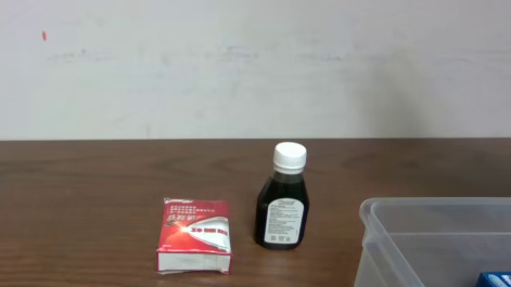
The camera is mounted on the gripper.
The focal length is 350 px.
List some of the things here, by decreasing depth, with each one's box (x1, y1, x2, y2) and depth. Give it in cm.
dark bottle: [254, 142, 309, 250], 34.6 cm
red and white box: [157, 199, 232, 274], 34.1 cm

